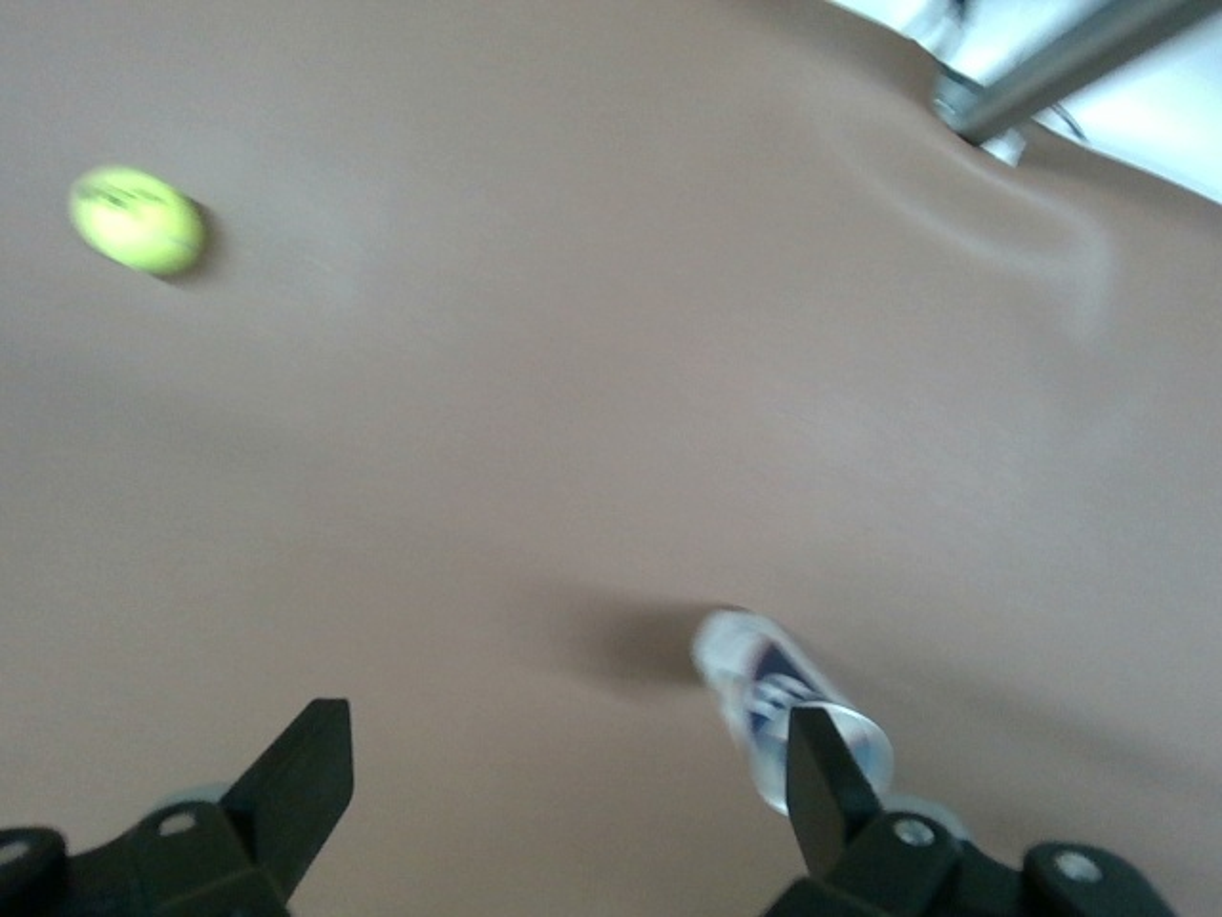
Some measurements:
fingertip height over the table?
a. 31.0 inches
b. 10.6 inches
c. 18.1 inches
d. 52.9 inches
c.
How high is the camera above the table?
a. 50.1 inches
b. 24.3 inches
b.
